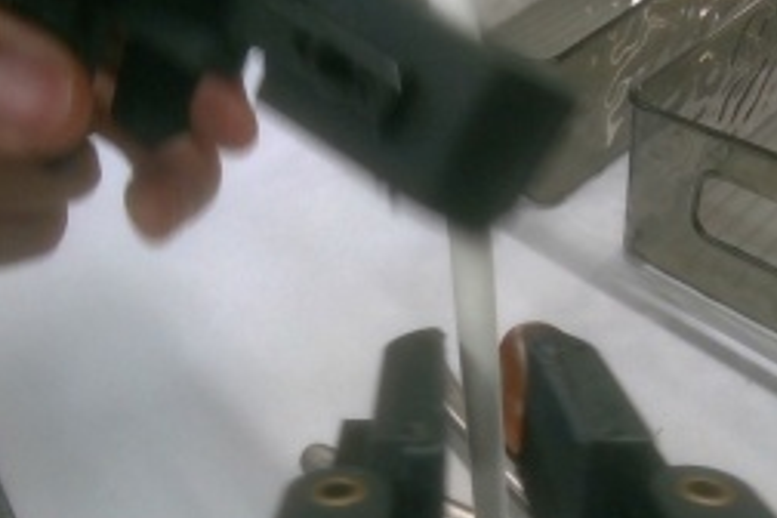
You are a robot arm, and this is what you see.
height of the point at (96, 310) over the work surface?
Around 0.0 cm.

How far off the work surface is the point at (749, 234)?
Around 3.9 cm.

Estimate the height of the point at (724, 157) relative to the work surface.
Around 7.0 cm.

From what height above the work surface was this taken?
Around 22.1 cm.

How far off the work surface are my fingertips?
Around 12.8 cm.

